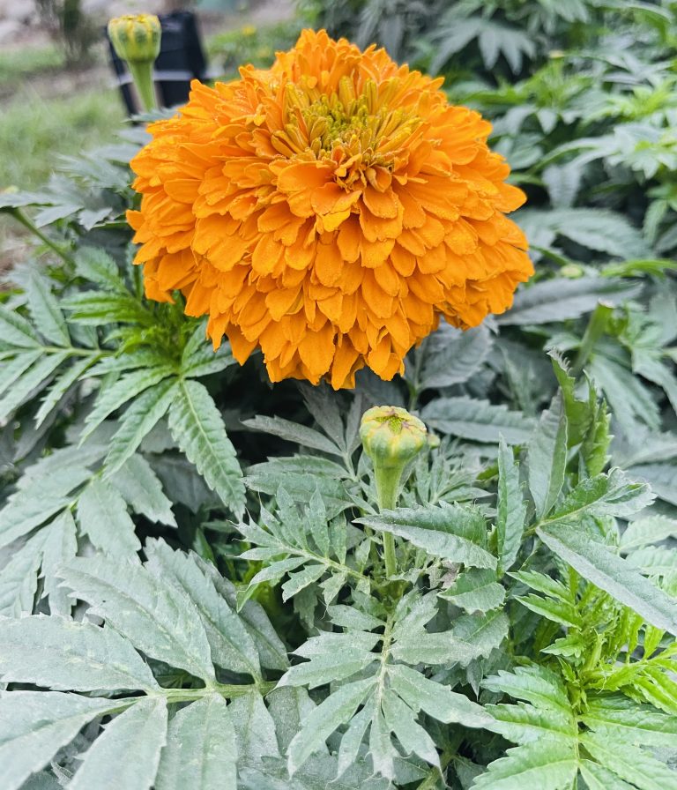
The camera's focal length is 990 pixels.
Looking at this photo, what's the depth of the yellow flower center @ x=347, y=126?
A) 140.2 cm
B) 43.3 cm
C) 24.1 cm
D) 77.9 cm
C
Can you measure the marigold bloom @ x=329, y=213 to the green leaf @ x=144, y=611?
A) 9.5 cm
B) 5.2 cm
C) 17.5 cm
A
What's the as-the-crow-flies distance from the yellow flower center @ x=347, y=126 to the flower stem @ x=388, y=504?
A) 9.4 cm
B) 2.2 cm
C) 1.1 cm
D) 4.5 cm
A
Does the marigold bloom @ x=329, y=213 fit in 20 cm of space side to side?
A) Yes
B) No
A
What does the green leaf @ x=144, y=611 measure across, in cm?
1.4 cm
Grasp planning: width of the yellow flower center @ x=347, y=126?
A) 0.7 cm
B) 2.9 cm
C) 1.8 cm
D) 1.1 cm
B
